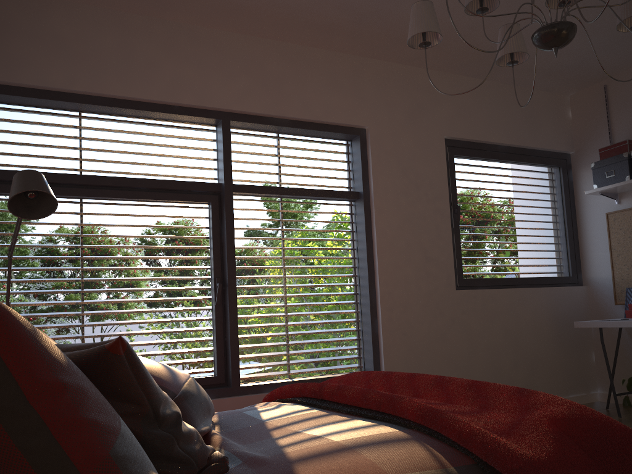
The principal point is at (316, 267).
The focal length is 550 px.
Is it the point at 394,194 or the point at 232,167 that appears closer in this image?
the point at 232,167

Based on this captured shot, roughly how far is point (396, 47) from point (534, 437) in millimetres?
3448

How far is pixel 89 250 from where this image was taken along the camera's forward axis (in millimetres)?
3423

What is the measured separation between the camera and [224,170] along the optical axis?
374cm

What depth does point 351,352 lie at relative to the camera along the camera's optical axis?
4.16m

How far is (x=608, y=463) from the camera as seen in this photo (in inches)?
54.8

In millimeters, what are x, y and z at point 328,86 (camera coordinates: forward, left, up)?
(4115, -95, 1363)

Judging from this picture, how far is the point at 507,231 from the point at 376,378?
291cm

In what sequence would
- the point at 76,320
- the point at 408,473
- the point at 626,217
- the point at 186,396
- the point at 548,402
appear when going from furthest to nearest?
the point at 626,217
the point at 76,320
the point at 186,396
the point at 548,402
the point at 408,473

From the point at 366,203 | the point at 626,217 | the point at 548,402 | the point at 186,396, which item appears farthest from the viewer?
the point at 626,217

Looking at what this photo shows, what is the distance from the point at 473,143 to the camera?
4.76 metres

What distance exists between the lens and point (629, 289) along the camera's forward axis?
4712mm

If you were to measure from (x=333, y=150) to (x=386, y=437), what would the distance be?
306cm

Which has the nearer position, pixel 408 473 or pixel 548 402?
pixel 408 473

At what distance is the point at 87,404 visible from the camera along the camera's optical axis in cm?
89

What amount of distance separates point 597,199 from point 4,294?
4.85m

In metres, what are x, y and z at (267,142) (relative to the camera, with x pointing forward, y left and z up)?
(4.04, 0.36, 0.92)

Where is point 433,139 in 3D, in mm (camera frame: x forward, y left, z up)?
(4506, -969, 1049)

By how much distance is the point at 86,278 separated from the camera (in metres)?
3.40

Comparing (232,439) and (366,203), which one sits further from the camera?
(366,203)

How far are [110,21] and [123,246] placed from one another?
142 centimetres

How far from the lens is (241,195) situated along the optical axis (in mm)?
3902

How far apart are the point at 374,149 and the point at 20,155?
8.00ft
